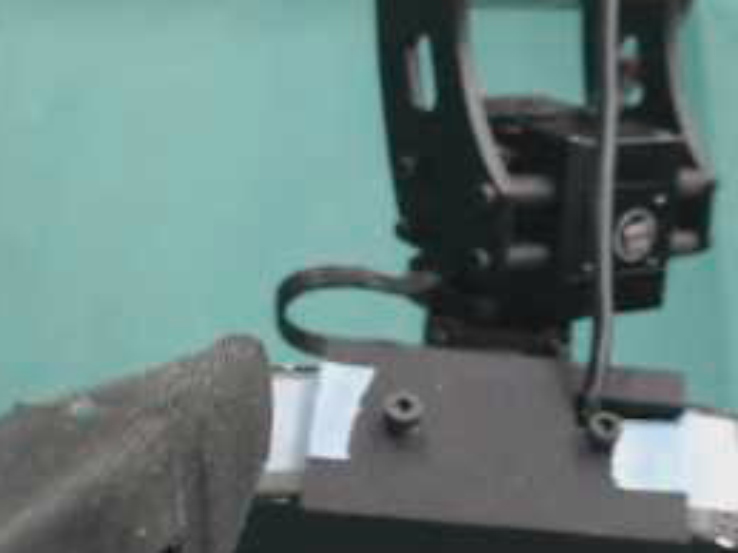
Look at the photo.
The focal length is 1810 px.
<question>is the spot at (106, 483) further away than 20 centimeters from cam
Answer yes or no.</question>
<answer>no</answer>
<question>Let me know the depth of the spot at (485, 286). (in centimeters)</question>
<answer>30.7</answer>
<question>Guess how far the spot at (542, 75) is from the lens. (in centimeters)</question>
<answer>60.2</answer>
<question>Work out how far the spot at (166, 406) is from the camera's viewpoint. (in centimeters)</question>
<answer>13.9</answer>
<question>Tell me the distance between the spot at (89, 531) and the spot at (485, 286). (in centimeters)</question>
<answer>19.1</answer>
<question>How far from the camera would you say the spot at (89, 531) is, in centimeters?</question>
<answer>12.0</answer>
<question>camera to the spot at (713, 112) distance pls
(in centimeters)</question>
<answer>59.1</answer>
<question>Give the 3D distance separating the spot at (713, 112) and the spot at (542, 75). (in centimeters)</question>
<answer>5.8</answer>
